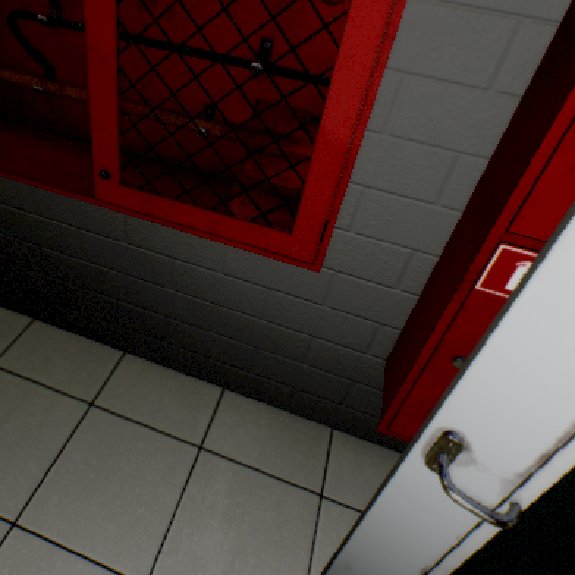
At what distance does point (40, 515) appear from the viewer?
164 centimetres

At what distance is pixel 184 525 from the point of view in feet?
5.74

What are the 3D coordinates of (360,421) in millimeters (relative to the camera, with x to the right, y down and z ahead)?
(283, 545, 2100)

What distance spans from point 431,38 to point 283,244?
1.97ft

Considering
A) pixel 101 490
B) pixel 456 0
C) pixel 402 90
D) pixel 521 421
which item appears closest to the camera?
pixel 521 421

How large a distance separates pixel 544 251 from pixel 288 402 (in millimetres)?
1539

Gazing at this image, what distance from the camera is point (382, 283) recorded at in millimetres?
1610

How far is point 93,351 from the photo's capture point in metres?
2.16

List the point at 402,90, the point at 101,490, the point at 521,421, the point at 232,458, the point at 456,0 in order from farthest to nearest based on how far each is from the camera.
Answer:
the point at 232,458 > the point at 101,490 > the point at 402,90 > the point at 456,0 > the point at 521,421

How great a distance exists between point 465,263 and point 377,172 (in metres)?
0.34

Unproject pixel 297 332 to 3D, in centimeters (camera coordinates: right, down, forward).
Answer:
(2, 16, 185)

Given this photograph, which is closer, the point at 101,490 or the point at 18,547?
the point at 18,547

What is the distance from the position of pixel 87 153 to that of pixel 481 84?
1.14 m

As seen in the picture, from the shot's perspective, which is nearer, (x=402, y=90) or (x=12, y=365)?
(x=402, y=90)

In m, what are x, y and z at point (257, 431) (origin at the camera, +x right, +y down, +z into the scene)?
(-0.14, 0.60, 2.08)

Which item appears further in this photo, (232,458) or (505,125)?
(232,458)

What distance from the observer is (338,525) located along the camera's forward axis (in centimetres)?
189

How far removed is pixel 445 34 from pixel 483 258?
529 mm

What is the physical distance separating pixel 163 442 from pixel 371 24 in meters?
1.70

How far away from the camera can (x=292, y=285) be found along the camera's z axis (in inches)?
66.9

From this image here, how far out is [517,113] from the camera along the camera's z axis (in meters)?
1.17

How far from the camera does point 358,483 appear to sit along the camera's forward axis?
2027 mm

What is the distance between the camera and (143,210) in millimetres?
1237
